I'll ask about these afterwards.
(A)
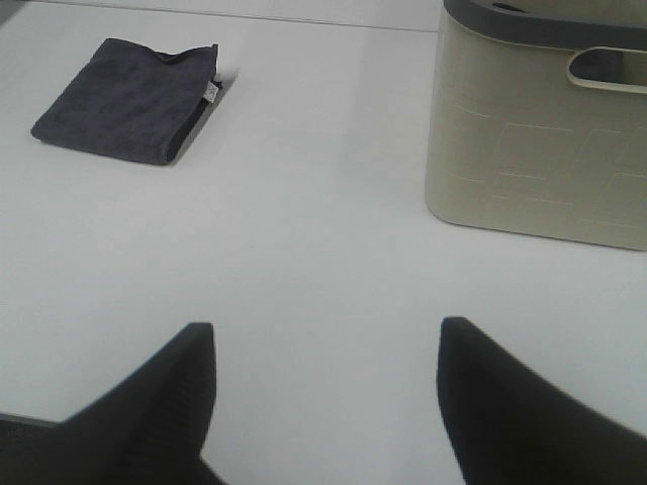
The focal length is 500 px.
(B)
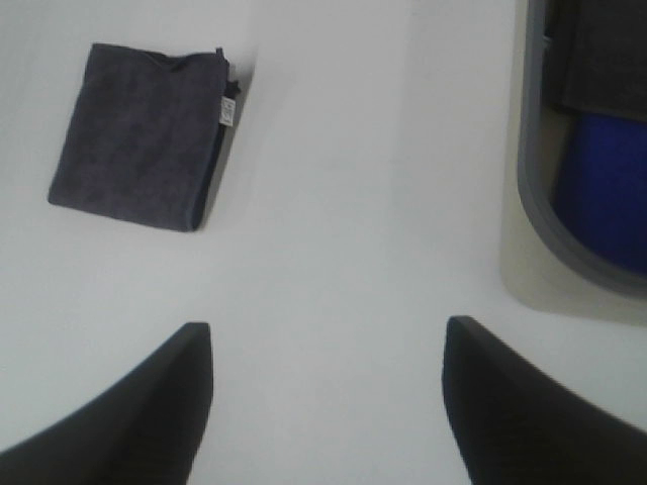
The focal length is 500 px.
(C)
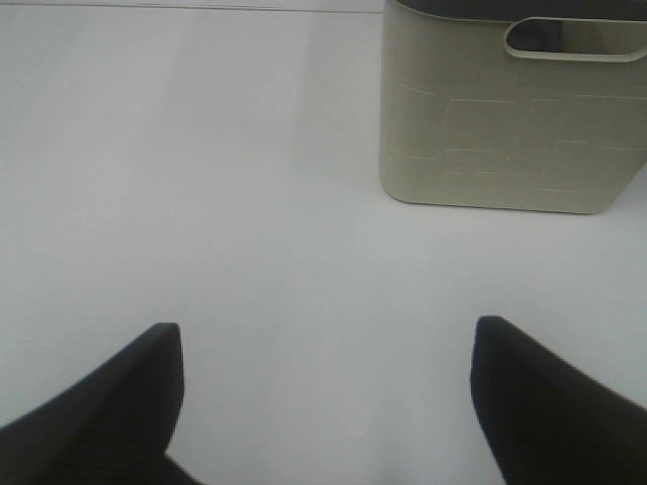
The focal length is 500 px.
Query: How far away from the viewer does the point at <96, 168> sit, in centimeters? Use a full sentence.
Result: The camera sees the point at <96, 168> at a depth of 50.5 centimetres.
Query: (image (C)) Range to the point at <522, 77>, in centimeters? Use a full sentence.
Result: The z-distance from the camera to the point at <522, 77> is 34.2 centimetres.
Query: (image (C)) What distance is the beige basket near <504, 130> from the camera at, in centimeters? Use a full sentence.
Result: The depth at the beige basket near <504, 130> is 38.4 centimetres.
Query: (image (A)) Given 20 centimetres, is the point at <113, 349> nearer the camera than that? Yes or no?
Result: no
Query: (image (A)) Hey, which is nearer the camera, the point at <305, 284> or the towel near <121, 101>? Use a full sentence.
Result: Checking the point at <305, 284> against the towel near <121, 101>, the one with less depth is the point at <305, 284>.
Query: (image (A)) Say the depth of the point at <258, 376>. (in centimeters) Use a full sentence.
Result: The z-distance from the camera to the point at <258, 376> is 37.8 centimetres.
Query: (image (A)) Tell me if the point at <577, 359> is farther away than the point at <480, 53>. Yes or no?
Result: yes
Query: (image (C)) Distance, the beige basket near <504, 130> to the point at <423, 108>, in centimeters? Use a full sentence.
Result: The real-world distance between the beige basket near <504, 130> and the point at <423, 108> is approximately 6.5 centimetres.
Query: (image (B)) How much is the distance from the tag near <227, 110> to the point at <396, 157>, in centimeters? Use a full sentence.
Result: distance from the tag near <227, 110> to the point at <396, 157> is roughly 16.1 centimetres
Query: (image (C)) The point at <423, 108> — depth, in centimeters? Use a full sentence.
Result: The range from the camera to the point at <423, 108> is 37.8 centimetres.
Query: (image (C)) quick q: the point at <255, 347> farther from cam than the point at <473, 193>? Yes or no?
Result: no
